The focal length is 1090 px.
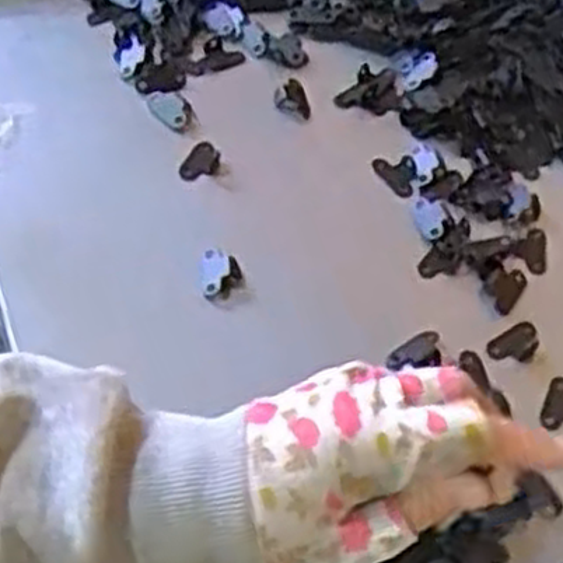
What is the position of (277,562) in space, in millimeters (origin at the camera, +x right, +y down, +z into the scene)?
(-1, 96, 374)

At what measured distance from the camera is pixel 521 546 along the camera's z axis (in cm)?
44.2

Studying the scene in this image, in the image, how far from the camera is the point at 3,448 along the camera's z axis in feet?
1.22

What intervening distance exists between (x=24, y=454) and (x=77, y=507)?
0.03m

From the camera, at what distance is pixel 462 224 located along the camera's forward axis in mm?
548

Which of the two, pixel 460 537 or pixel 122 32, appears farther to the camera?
pixel 122 32

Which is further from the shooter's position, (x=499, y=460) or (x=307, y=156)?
(x=307, y=156)

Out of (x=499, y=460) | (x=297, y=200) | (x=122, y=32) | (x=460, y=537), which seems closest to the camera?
(x=499, y=460)

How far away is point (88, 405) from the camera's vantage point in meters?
0.39

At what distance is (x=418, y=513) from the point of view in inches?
15.37

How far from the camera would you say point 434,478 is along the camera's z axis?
1.265ft

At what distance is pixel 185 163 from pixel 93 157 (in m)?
0.05

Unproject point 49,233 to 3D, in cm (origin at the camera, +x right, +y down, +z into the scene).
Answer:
(-11.4, -2.4, 53.4)

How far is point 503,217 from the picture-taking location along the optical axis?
558 millimetres

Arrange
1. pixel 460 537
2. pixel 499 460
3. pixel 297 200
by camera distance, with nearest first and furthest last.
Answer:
pixel 499 460 → pixel 460 537 → pixel 297 200

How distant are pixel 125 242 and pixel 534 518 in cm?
23.3

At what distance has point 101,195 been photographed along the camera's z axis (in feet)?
1.79

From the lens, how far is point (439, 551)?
0.43 m

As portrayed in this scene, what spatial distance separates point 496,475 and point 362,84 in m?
0.28

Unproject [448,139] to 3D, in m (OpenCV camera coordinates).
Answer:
(0.090, -0.077, 0.591)

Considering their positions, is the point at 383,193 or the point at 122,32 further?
the point at 122,32

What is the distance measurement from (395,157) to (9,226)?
0.670 ft

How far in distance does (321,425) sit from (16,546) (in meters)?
0.11
